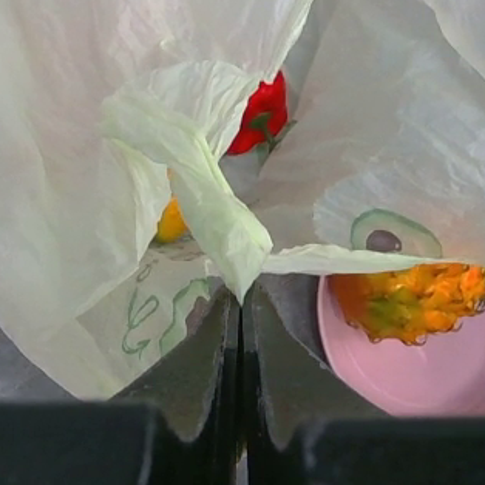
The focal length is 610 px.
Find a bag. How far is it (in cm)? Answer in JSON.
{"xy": [62, 20], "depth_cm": 27.6}
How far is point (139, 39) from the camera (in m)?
0.263
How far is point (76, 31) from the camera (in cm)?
27.4
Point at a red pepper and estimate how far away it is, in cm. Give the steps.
Position in the image: (264, 118)
Edges: (252, 147), (282, 77)
Size in the image = sqrt((282 - 252)^2 + (147 - 77)^2) = 76 px
True size ≈ 5.5 cm
Distance from the camera = focal length * true size / size in the image = 610 * 5.5 / 76 = 44.1 cm
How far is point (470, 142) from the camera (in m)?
0.339
